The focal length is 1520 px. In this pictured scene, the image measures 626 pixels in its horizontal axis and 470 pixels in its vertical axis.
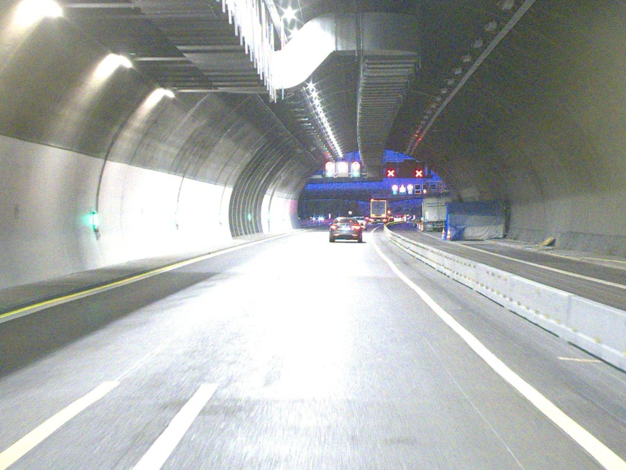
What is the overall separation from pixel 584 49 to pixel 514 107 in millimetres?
23042

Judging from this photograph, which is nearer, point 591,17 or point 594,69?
point 591,17

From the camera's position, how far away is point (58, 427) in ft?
35.8

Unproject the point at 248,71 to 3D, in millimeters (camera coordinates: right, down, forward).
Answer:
(-1643, -4117, 38677)

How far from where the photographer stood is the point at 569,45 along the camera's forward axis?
4671 cm

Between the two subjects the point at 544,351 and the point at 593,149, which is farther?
the point at 593,149

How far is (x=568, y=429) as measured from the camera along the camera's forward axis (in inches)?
435

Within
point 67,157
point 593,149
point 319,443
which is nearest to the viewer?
point 319,443

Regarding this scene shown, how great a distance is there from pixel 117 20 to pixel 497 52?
2752 centimetres

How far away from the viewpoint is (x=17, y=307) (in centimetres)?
2454

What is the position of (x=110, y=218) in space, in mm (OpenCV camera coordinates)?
(-5619, -444, 42281)

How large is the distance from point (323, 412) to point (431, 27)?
1406 inches

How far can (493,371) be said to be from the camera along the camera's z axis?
15280 mm

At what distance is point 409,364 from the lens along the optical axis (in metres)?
15.9

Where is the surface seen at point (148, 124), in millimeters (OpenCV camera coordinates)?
(-4749, -3154, 43942)

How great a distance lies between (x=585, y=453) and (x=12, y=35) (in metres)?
17.5

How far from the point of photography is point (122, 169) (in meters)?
43.4

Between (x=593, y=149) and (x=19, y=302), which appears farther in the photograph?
(x=593, y=149)

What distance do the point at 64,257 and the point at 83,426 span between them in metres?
24.3

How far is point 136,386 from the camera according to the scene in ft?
45.5

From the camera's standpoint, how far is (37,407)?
40.7 ft

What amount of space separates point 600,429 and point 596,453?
3.83 feet

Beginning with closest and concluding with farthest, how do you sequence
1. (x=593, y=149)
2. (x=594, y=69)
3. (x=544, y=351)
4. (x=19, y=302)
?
(x=544, y=351) → (x=19, y=302) → (x=594, y=69) → (x=593, y=149)
